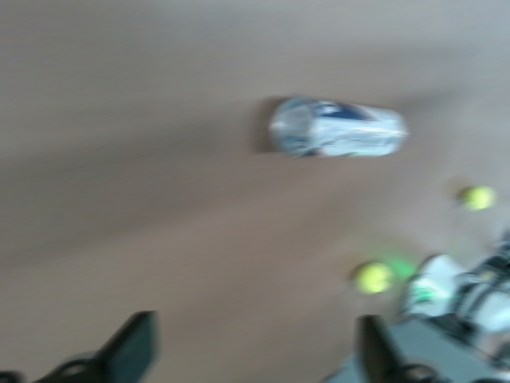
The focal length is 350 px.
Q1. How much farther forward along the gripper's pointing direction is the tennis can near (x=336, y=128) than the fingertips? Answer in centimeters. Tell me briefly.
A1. 30.0 cm from the fingertips.

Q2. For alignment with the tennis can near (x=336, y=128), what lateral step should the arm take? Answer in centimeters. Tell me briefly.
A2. Should be 8.5 cm right.

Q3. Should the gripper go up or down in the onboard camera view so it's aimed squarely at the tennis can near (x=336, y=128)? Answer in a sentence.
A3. Camera frame says up.

